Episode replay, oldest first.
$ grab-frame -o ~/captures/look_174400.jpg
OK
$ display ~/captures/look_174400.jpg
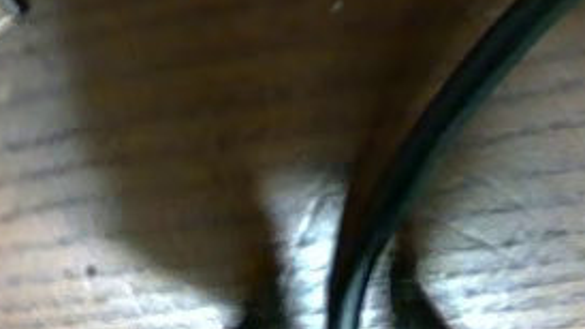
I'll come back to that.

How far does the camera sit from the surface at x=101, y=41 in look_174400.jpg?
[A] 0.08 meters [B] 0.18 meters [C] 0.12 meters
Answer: A
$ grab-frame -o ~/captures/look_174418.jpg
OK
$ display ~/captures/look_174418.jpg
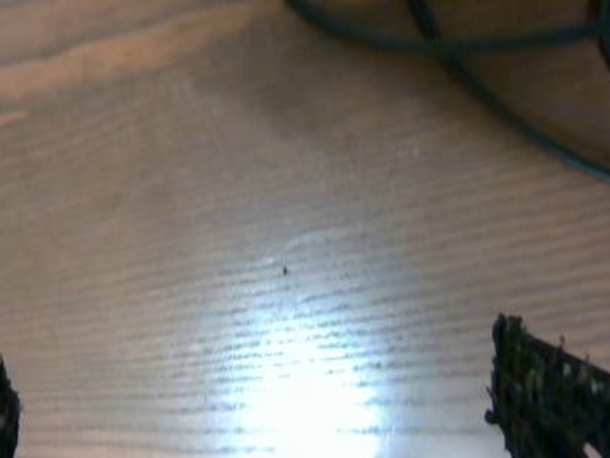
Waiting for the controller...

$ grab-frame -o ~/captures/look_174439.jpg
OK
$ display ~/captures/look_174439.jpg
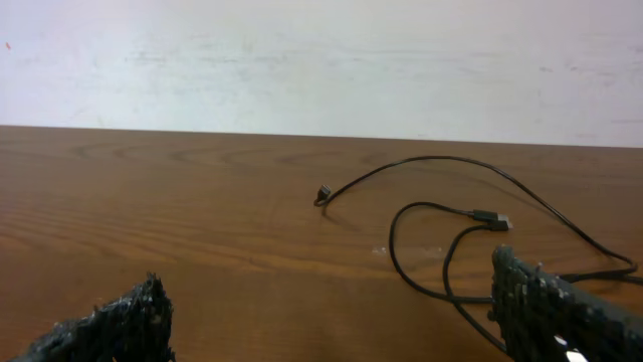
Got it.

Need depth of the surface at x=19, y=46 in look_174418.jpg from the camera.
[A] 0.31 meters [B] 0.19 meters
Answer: B
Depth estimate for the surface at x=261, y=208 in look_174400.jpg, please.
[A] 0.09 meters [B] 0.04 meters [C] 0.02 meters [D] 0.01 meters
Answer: A
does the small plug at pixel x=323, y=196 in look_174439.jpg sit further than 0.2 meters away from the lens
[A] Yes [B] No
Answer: A
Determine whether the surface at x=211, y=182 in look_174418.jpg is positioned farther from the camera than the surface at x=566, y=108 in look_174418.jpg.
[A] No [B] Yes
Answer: B
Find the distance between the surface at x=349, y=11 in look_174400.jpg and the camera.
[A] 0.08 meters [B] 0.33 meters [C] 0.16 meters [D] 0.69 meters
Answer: A
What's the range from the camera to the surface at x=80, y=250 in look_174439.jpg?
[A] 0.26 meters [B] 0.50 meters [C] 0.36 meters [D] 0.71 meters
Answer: C
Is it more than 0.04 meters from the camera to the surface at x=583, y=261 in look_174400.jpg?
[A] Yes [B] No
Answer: A
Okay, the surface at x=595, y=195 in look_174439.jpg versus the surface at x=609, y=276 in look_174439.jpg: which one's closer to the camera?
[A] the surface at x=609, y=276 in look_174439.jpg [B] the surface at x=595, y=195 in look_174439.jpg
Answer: A
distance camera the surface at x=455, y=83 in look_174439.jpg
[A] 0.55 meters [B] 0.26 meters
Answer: A
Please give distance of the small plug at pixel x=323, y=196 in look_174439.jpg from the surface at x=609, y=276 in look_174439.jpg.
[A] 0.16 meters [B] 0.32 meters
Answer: B
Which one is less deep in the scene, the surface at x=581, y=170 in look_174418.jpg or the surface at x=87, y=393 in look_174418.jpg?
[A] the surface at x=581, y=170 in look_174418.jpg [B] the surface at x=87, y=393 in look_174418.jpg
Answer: A
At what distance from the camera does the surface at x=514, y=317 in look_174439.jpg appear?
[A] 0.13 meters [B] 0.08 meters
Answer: B
